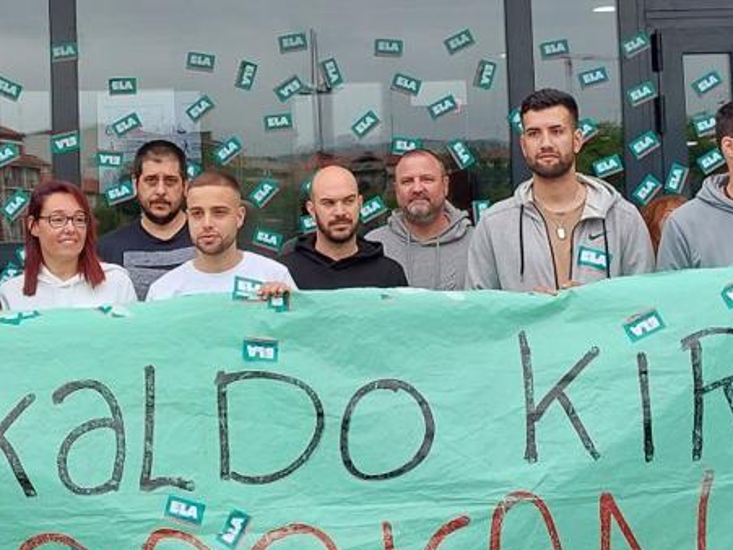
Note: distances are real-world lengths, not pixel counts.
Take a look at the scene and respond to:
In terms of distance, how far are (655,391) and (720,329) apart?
28 centimetres

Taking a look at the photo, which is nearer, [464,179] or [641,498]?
[641,498]

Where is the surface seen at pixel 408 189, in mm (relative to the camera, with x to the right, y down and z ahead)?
(149, -303, 5458)

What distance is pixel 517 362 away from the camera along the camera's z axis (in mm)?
4610

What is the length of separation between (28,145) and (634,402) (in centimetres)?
354

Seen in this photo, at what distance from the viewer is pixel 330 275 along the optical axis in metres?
5.09

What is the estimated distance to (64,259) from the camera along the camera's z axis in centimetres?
486

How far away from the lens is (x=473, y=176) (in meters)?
7.32

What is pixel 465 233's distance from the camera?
559 cm

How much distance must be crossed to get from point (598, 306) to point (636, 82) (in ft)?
9.67

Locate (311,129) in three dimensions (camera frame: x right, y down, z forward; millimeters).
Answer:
(-263, -688, 7266)

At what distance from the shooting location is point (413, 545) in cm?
446

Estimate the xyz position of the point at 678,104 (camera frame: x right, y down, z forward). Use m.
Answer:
(1.48, -0.81, 7.37)

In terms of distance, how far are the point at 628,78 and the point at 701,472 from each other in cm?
317

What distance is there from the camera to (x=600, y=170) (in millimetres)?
7391

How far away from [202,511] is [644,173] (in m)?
3.66

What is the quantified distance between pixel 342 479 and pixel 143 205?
155cm

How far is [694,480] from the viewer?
181 inches

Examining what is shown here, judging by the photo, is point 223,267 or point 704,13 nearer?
point 223,267

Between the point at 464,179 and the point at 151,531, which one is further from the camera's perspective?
the point at 464,179

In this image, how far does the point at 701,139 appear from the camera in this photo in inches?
290
